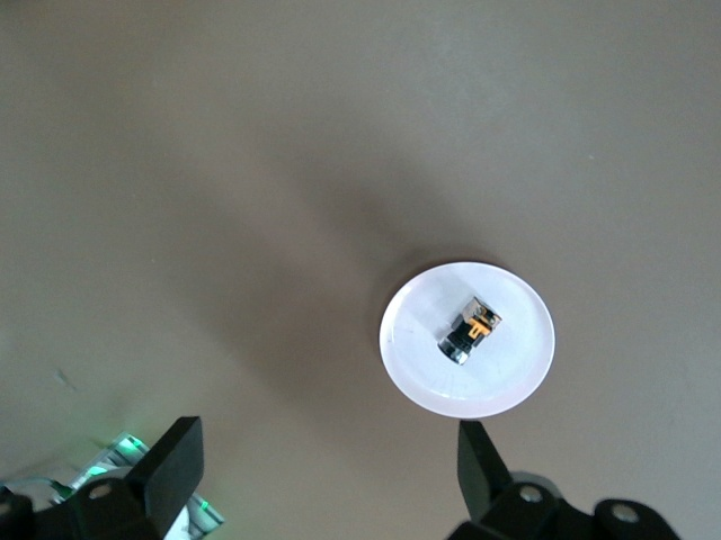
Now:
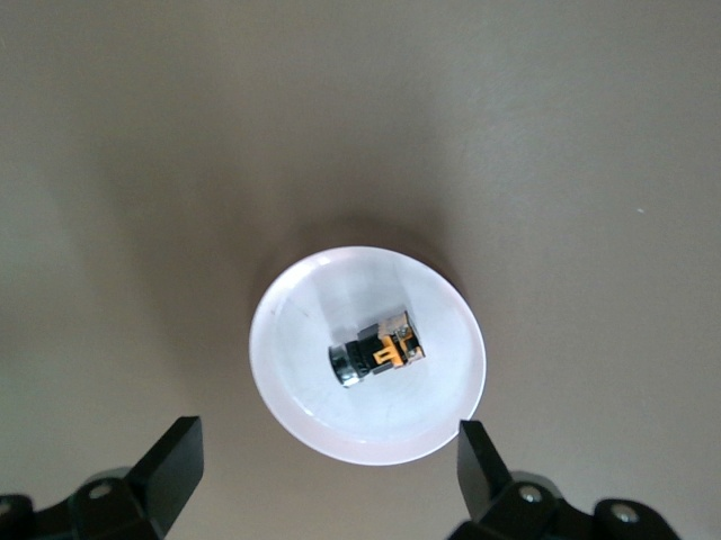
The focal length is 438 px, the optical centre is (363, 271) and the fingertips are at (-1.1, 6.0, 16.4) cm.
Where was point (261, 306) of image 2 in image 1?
[381, 340]
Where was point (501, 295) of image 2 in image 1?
[531, 254]
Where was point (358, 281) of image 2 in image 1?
[434, 293]
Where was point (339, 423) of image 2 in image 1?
[470, 393]
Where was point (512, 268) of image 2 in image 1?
[528, 234]
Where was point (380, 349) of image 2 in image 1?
[471, 329]
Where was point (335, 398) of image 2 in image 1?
[458, 377]
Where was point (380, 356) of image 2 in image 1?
[472, 333]
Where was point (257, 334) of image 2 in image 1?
[386, 360]
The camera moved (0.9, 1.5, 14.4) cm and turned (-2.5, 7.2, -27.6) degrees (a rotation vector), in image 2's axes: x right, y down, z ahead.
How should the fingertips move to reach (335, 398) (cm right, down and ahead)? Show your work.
In image 1: (458, 377)
Lens distortion: small
Corrected for the turn = (458, 377) rotated by (2.5, -7.2, 27.6) degrees = (349, 375)
Parallax in y = 375 - 398 = -23 px
Pixels from centre = 375 - 271 = 104 px
Depth = (focal length * move down - pixels from centre * move ahead) / parallax = (438 * 1.5 - 104 * 14.4) / (-23) = (657 - 1497.6) / (-23) = -840.6 / (-23) = 36.5 cm
Right of the camera = (x - centre x) * depth / focal length = (335 - 363) * 36.5 / 438 = -2.3 cm
Down from the camera = (y - centre y) * depth / focal length = (398 - 271) * 36.5 / 438 = 10.6 cm
Offset = (right, down, depth) - fingertips = (-2.3, 10.6, 36.5) - (-1.1, 6.0, 16.4) = (-1.2, 4.6, 20.1) cm
If I closed now, would that point be between the fingertips? no
